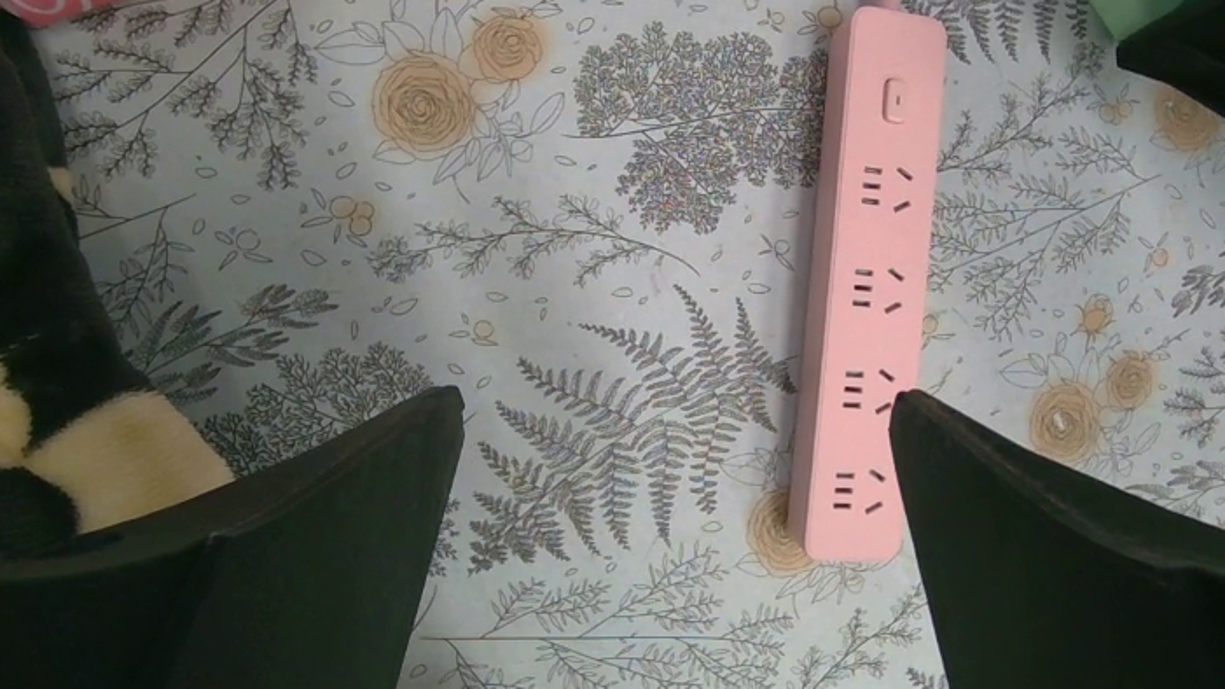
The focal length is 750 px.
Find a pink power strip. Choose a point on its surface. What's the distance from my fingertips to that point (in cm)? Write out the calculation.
Where the fingertips would meet: pixel (677, 398), depth ~ 14.9 cm
Pink power strip: pixel (888, 49), depth ~ 30.9 cm
Ahead = object depth - fingertip depth = 30.9 - 14.9 = 16.0 cm
Right of the fingertips ~ 8.5 cm
Down from the fingertips ~ -12.3 cm
Total distance = sqrt(ahead**2 + right**2 + down**2) = sqrt(16.0**2 + 8.5**2 + (-12.3)**2) = 21.9 cm
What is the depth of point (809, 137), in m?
0.33
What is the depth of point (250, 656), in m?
0.08
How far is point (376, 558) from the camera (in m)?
0.11
